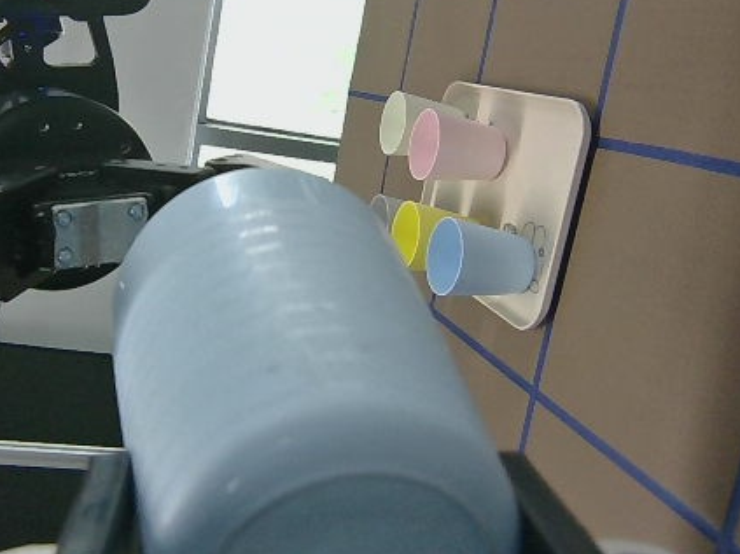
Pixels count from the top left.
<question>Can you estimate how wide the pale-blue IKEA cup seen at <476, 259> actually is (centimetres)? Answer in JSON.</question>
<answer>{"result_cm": 6.4}</answer>
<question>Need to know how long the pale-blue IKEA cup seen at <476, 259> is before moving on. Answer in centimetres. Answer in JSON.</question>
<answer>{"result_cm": 10.2}</answer>
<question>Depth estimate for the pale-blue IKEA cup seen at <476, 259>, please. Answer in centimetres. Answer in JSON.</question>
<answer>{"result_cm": 74.9}</answer>
